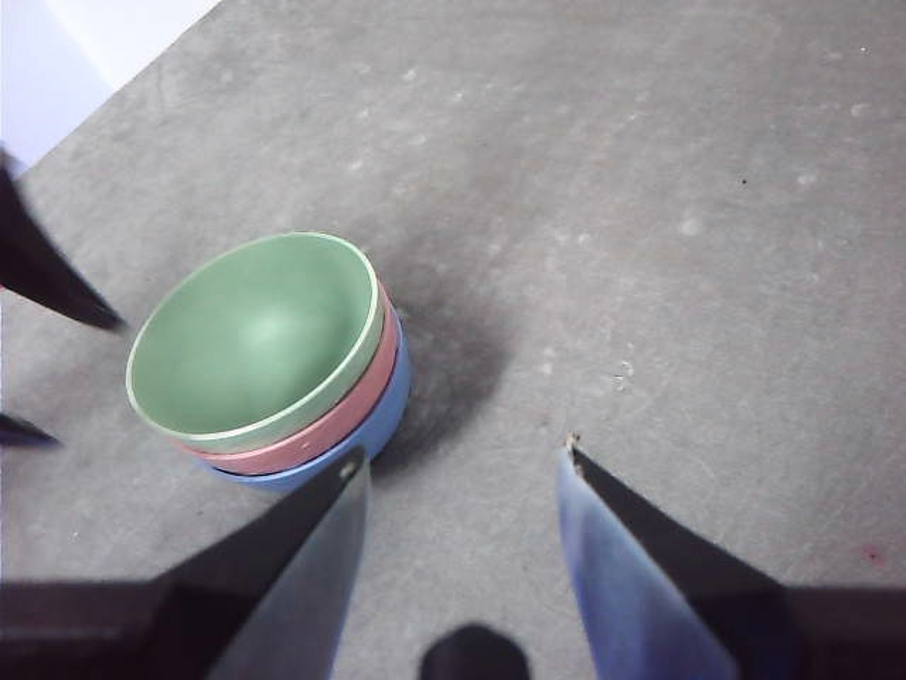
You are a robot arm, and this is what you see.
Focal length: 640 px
For the green bowl at (254, 336), what's the left/right correction for the gripper?
A. 5.7 in to the left
B. 5.7 in to the right
A
How far away from the viewer does the green bowl at (254, 336) sit?
A. 10.2 in
B. 17.3 in
C. 49.6 in
D. 29.3 in
B
